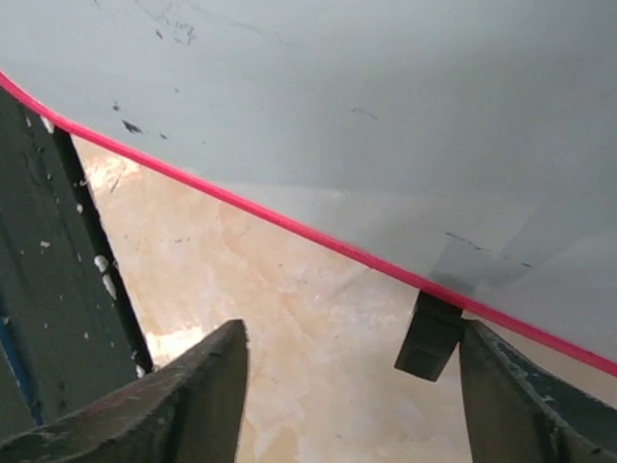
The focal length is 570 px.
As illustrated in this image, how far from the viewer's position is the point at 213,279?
0.213 metres

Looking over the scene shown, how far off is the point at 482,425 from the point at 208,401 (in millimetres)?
54

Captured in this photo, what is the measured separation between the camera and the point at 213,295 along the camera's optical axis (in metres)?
0.214

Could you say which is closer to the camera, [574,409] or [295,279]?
[574,409]

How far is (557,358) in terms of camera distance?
16.7 cm

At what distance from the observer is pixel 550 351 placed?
0.541 feet

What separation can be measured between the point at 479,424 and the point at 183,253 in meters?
0.134

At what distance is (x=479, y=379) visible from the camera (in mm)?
113

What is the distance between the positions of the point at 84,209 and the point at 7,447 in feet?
0.545

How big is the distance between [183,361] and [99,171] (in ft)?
0.440

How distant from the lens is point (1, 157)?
0.234 meters

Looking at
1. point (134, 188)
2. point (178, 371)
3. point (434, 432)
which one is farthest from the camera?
point (134, 188)

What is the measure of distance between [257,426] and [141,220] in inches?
3.54

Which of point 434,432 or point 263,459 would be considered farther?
point 263,459

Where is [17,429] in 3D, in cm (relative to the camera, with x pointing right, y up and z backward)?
(-12.9, -8.9, -26.3)

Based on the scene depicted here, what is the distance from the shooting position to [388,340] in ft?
0.628

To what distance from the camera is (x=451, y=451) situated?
192 millimetres

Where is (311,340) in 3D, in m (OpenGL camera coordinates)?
(0.001, -0.039, -0.203)

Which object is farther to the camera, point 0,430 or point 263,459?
point 0,430

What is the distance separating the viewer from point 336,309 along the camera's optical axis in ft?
0.644

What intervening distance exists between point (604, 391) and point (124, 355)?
0.179 meters

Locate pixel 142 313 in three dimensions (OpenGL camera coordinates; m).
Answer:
(-0.064, -0.032, -0.229)

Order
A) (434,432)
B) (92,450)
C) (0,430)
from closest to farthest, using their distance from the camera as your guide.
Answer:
(92,450) < (434,432) < (0,430)
